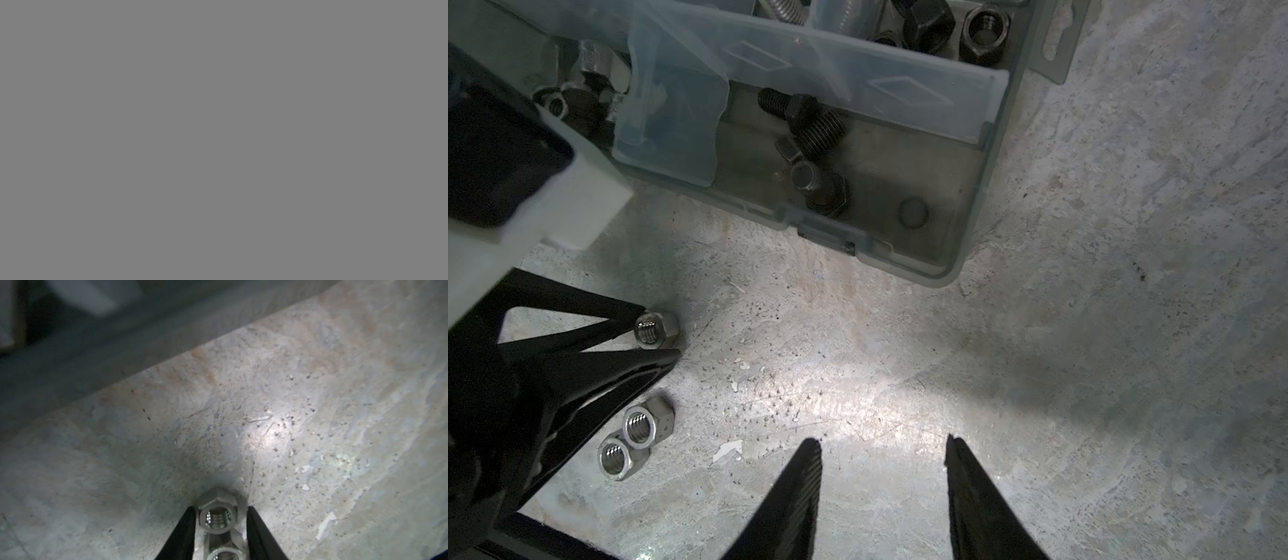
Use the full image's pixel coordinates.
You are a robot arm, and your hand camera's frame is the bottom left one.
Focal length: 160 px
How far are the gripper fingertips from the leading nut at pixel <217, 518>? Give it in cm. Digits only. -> 0.3
